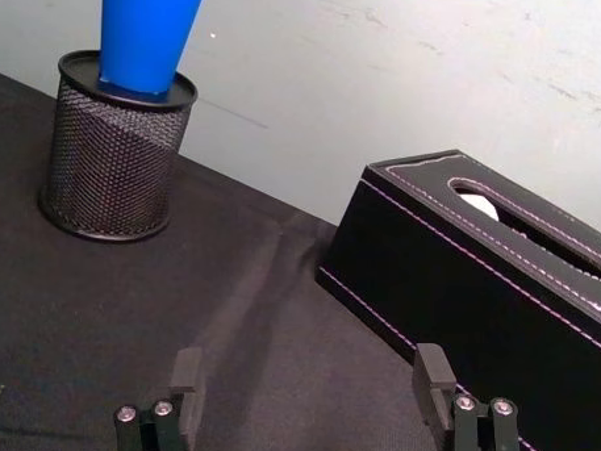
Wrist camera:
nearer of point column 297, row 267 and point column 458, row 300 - Point column 458, row 300.
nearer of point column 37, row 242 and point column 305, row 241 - Point column 37, row 242.
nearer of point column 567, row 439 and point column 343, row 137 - Point column 567, row 439.
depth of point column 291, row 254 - 38.2cm.
